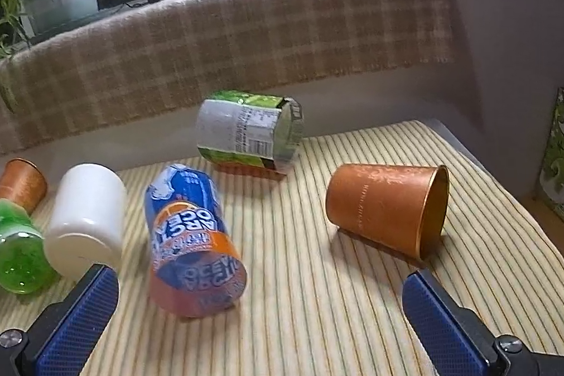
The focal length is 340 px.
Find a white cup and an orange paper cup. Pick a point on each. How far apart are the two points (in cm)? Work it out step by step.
White cup: at (82, 236), depth ~ 24.3 cm
Orange paper cup: at (389, 206), depth ~ 22.6 cm
Offset across the image ~ 23.2 cm
Depth offset = 24.3 - 22.6 = 1.7 cm
Distance = sqrt(offset across the image**2 + depth offset**2) = sqrt(23.2**2 + 1.7**2) = 23.3 cm
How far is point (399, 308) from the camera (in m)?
0.210
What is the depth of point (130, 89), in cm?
40.5
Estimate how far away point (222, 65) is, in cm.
40.5
